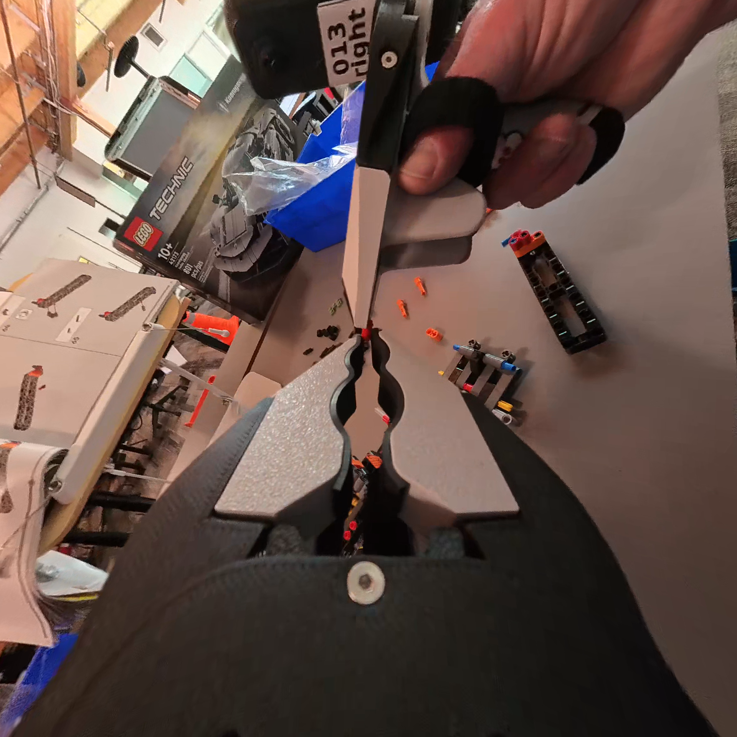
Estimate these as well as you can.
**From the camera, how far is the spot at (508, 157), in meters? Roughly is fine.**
0.15 m, roughly.

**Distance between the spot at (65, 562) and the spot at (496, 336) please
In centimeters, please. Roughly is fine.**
approx 59 cm

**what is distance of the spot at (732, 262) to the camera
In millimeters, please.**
Around 532 mm.

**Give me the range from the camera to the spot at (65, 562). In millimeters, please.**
Around 399 mm.

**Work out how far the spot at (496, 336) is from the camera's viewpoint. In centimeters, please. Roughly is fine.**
Depth: 25 cm.

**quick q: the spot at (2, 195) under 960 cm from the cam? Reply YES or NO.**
YES

